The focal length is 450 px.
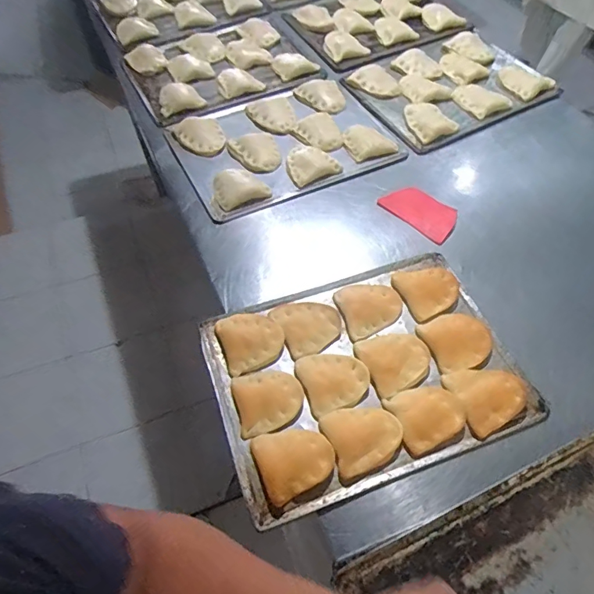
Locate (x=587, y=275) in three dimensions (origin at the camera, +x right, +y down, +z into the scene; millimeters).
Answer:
(534, -40, 830)

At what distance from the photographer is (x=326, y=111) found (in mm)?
1058

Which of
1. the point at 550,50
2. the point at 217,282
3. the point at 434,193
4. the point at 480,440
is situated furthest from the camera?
the point at 550,50

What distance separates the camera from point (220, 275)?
0.80 meters

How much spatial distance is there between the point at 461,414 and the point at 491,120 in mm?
741

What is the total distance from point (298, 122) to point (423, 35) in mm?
510

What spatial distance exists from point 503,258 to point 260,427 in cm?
53.7

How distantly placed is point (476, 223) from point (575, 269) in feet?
0.64

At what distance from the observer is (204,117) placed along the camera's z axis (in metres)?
1.02

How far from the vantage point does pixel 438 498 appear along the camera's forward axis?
0.60 m

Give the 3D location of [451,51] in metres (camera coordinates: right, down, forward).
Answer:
(0.410, -0.652, 1.201)

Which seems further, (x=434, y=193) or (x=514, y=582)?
(x=434, y=193)

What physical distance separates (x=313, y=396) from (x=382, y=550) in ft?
0.71

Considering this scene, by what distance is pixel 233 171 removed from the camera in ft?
3.01

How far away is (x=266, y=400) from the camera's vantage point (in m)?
0.66

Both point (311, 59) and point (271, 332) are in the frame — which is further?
point (311, 59)

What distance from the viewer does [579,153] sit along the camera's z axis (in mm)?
986

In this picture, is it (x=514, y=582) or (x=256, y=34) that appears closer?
(x=514, y=582)

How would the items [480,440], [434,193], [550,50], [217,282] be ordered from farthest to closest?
[550,50]
[434,193]
[217,282]
[480,440]

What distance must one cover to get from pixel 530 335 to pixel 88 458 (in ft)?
4.41

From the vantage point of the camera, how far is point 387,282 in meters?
0.80

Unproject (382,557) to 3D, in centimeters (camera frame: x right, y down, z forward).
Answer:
(10.5, 31.9, 55.5)

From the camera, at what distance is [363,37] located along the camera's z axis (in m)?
1.22
